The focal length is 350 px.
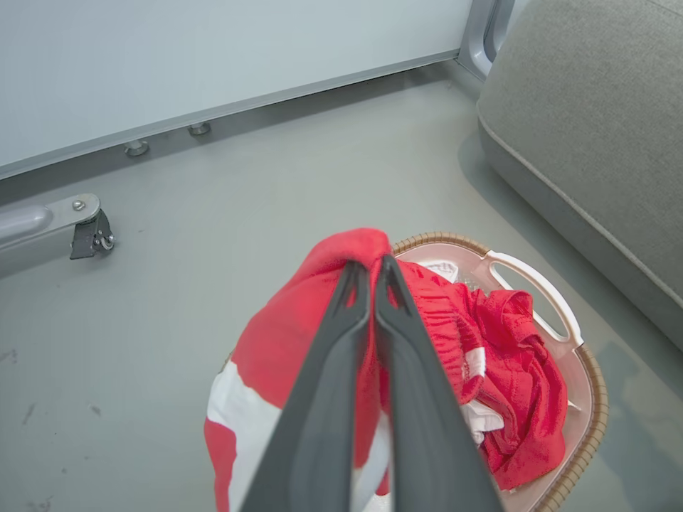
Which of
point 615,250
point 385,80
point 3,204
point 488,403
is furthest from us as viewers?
point 385,80

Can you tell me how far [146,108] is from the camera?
1.673 feet

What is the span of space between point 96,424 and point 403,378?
0.457 metres

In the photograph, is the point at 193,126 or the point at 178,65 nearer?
the point at 178,65

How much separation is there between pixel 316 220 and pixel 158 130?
0.927ft

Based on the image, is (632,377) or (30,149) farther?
(30,149)

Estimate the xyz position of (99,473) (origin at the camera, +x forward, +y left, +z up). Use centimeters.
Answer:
(36.6, 25.1, -22.6)

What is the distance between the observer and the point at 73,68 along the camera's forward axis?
1.406 feet

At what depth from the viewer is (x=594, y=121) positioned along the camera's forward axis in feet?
1.168

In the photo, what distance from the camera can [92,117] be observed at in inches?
19.09

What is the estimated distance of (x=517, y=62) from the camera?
1.361 ft

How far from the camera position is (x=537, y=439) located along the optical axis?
0.268 metres

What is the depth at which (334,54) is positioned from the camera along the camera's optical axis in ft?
1.895

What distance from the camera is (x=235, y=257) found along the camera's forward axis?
503 millimetres

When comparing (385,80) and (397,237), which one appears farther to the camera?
(385,80)

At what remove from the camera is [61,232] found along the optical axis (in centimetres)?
50.9

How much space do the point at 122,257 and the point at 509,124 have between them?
570 mm

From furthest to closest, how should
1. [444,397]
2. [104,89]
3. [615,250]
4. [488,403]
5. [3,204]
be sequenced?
[3,204]
[104,89]
[615,250]
[488,403]
[444,397]

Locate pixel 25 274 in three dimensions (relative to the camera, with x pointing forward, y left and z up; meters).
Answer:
(0.481, 0.430, -0.025)

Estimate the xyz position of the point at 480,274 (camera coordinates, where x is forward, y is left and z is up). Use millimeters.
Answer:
(353, -145, -19)

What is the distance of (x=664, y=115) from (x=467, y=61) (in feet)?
1.545

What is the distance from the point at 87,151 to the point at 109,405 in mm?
364

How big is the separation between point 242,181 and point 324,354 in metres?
0.550
